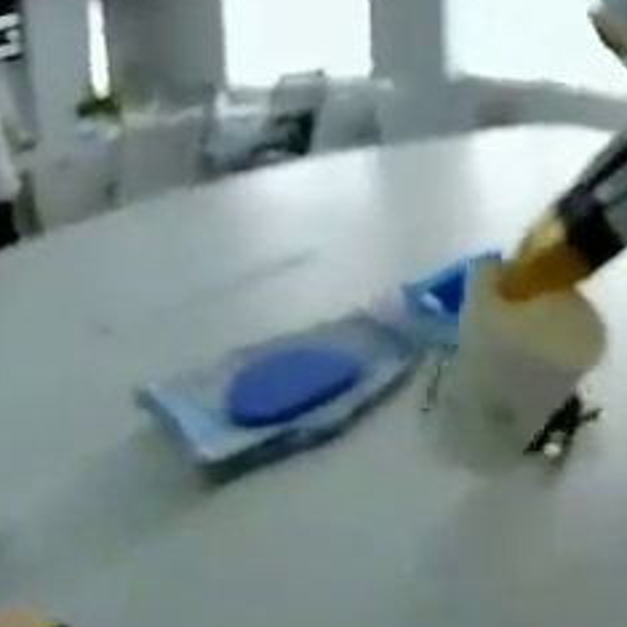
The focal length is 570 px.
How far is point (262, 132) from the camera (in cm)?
276.7
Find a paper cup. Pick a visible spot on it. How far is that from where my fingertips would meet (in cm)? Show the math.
Where the fingertips would meet: pixel (387, 615), depth ~ 12.4 cm
Paper cup: pixel (524, 356), depth ~ 22.5 cm
Forward = object depth - fingertip depth = 22.5 - 12.4 = 10.1 cm
Right of the fingertips ~ 5.3 cm
Down from the fingertips ~ -6.7 cm
Straight-line distance = sqrt(forward**2 + right**2 + down**2) = sqrt(10.1**2 + 5.3**2 + (-6.7)**2) = 13.2 cm
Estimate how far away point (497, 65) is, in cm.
246.8
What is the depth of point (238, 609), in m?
0.26
